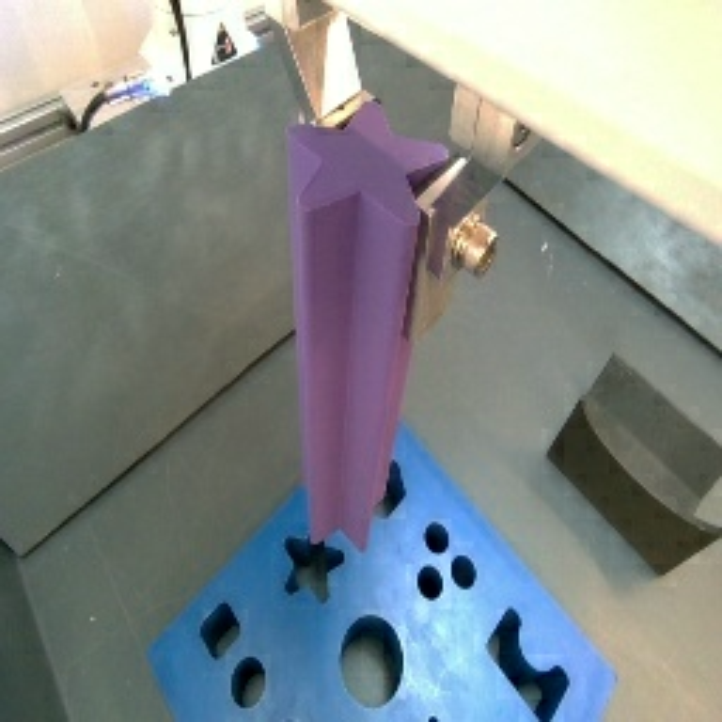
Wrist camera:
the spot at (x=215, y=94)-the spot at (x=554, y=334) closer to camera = The spot at (x=215, y=94)
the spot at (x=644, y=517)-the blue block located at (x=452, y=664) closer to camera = The blue block located at (x=452, y=664)
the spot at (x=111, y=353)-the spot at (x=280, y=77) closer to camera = The spot at (x=111, y=353)
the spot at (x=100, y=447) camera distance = 39 cm
